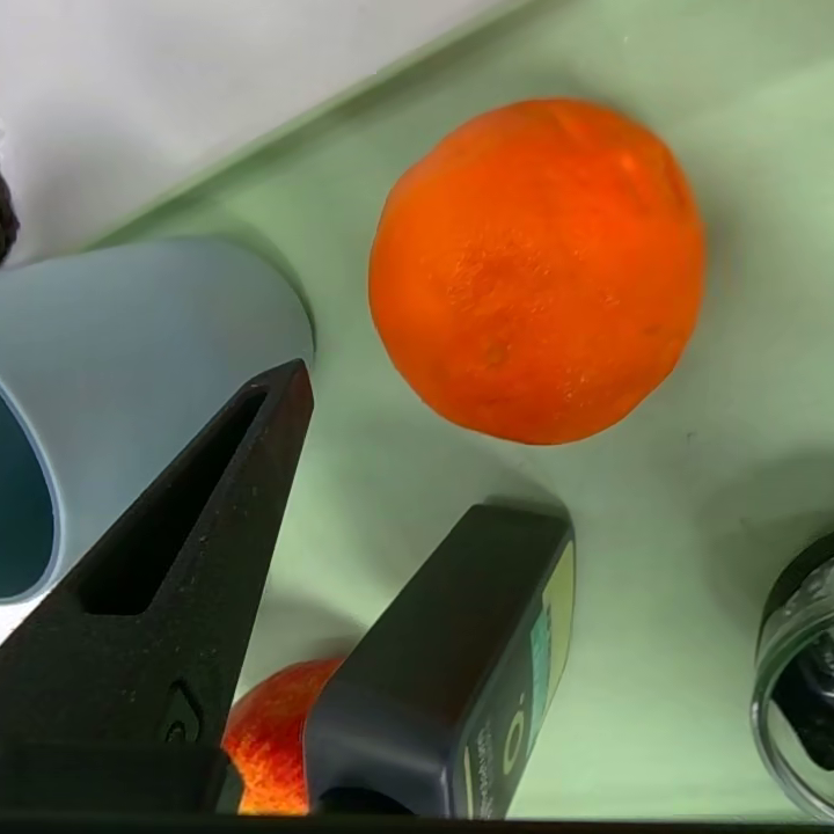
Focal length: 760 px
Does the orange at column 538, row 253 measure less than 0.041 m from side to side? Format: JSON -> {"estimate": false}
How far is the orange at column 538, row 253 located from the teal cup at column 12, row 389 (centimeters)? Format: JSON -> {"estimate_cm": 10.4}
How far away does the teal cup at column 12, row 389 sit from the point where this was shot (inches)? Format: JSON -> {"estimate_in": 5.7}
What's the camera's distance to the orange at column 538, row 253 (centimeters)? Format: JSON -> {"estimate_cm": 14.2}
